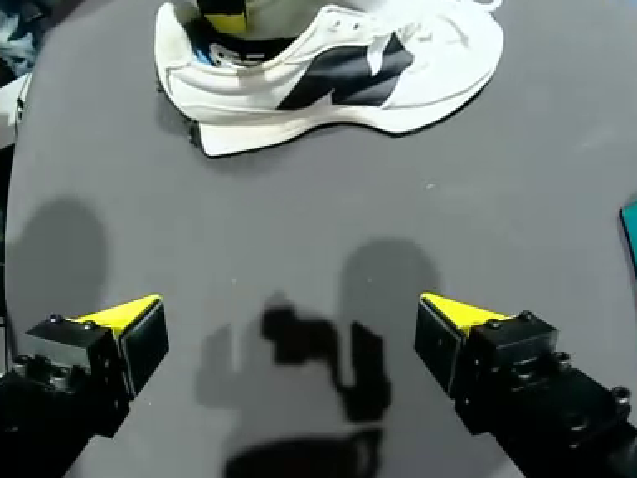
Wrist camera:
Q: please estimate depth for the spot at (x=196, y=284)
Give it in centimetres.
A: It's about 25.6 cm away.
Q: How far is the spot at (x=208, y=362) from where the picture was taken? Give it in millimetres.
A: 243 mm from the camera.
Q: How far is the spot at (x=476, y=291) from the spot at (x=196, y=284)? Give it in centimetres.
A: I get 21.2 cm.
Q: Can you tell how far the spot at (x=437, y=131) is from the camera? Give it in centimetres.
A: Somewhere near 27.6 cm.
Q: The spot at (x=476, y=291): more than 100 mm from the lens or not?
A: yes
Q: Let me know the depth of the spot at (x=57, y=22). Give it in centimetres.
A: The depth is 33.3 cm.
